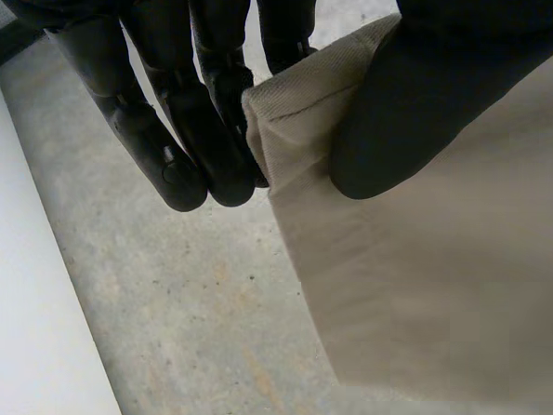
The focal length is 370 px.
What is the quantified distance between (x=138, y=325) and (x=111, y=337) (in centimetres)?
5.6

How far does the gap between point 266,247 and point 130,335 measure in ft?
0.936

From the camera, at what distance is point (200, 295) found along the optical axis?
0.633 m

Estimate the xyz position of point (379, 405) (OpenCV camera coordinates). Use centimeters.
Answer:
(14.4, 27.6, 50.5)

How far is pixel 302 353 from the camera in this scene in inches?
21.93

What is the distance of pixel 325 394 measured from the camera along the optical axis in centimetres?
52.6

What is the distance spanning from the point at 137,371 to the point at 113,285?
0.167m

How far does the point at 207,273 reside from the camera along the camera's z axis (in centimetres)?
64.7

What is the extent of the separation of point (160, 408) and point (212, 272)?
0.230 metres

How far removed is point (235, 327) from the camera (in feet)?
1.960

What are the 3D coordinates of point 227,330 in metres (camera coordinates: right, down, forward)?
(-0.081, 0.203, 0.598)

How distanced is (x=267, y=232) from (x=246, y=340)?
0.607 ft

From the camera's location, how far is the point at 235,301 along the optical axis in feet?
2.018

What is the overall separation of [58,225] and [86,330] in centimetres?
24.2

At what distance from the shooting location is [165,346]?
0.611m

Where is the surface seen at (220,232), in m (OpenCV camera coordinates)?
(-0.103, 0.046, 0.673)

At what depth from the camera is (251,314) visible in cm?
59.9

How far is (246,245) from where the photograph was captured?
65.1 cm
